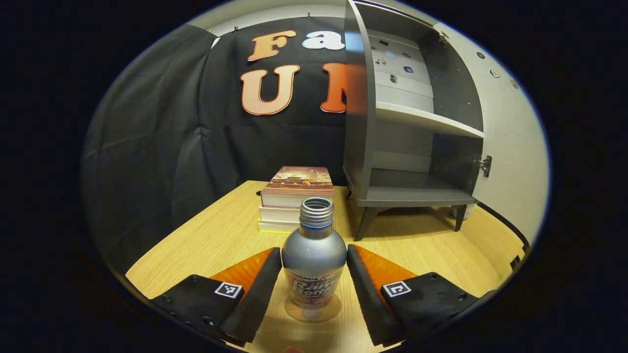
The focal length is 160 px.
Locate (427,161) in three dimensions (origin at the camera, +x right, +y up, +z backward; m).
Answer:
(0.475, 0.084, -0.527)

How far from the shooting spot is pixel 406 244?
0.330 metres

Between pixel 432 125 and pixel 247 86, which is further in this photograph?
pixel 247 86

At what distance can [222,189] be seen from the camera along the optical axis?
88.3 centimetres

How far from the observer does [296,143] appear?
0.736m

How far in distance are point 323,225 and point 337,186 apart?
0.656 metres

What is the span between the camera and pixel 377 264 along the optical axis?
0.333 ft

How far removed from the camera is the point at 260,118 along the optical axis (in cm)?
72.1

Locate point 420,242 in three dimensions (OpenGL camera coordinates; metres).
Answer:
(0.294, -0.199, -0.325)

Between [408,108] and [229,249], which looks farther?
[229,249]

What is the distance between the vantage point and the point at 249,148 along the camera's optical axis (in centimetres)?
79.6

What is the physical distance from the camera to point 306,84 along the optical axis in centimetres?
62.1

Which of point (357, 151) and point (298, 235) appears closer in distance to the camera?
point (298, 235)

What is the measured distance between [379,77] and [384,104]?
360 mm

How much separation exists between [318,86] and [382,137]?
0.404m

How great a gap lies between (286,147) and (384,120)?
478 mm

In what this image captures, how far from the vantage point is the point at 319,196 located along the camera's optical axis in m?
0.366

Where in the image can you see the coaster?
[313,314]

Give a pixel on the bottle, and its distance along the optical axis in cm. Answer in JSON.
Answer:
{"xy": [314, 260], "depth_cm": 11.0}
